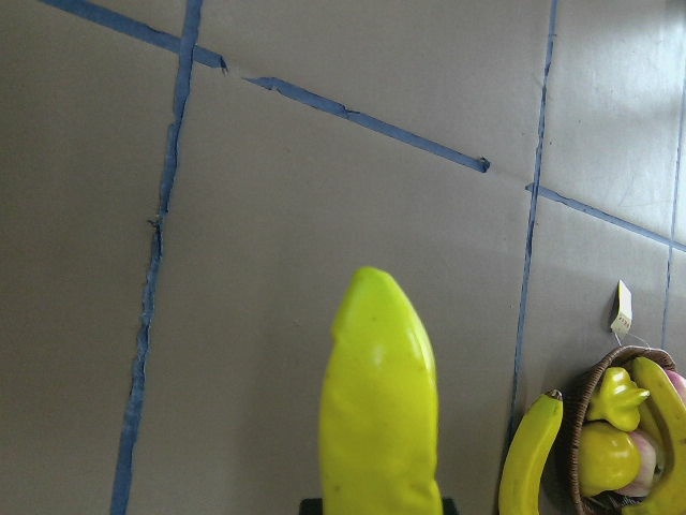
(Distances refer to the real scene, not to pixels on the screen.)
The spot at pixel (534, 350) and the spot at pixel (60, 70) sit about 51.1 centimeters from each other.
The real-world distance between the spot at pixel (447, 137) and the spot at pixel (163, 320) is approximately 29.7 centimeters.
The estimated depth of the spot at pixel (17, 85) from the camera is 25.6 centimeters.
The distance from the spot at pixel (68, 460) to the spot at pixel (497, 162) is 44.0 centimeters.
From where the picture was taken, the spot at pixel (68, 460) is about 27.6 centimeters away.
